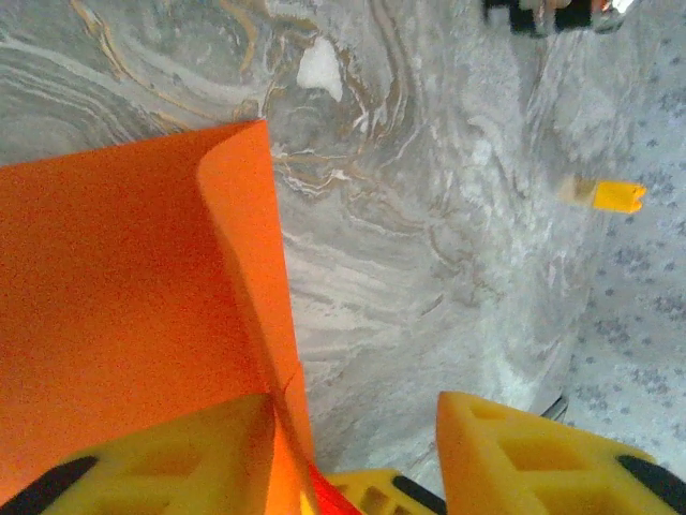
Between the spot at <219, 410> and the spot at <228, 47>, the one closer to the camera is the spot at <219, 410>.
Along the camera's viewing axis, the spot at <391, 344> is 0.220 m out.
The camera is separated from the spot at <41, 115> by 0.088 m.
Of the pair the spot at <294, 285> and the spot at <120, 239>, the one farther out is the spot at <294, 285>.
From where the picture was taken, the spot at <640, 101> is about 0.541 m away.
